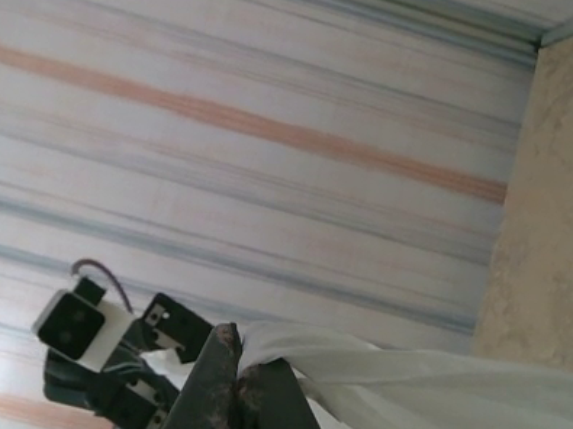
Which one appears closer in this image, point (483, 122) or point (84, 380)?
point (84, 380)

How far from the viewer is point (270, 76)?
912 mm

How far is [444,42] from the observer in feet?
3.13

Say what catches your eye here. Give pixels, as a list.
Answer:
- handle strip (443,396)

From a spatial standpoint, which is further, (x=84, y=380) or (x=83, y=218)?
(x=83, y=218)

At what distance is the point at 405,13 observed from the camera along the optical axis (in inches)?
36.48

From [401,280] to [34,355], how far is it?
0.59m

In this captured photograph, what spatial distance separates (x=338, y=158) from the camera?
3.074 ft

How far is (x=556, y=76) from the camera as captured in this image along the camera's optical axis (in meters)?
0.84

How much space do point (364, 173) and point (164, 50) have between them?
14.99 inches

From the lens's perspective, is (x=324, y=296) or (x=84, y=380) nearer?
(x=84, y=380)

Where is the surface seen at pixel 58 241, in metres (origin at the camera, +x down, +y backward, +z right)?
(0.042, -0.874, -0.356)

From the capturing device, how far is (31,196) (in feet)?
2.83

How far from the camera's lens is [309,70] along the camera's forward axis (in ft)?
3.02

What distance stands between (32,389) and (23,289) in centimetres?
15.5

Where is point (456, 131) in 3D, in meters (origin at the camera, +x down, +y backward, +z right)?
(-0.140, -0.965, 0.280)

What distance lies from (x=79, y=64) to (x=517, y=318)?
0.74 meters

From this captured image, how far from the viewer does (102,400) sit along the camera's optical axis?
42.4 centimetres
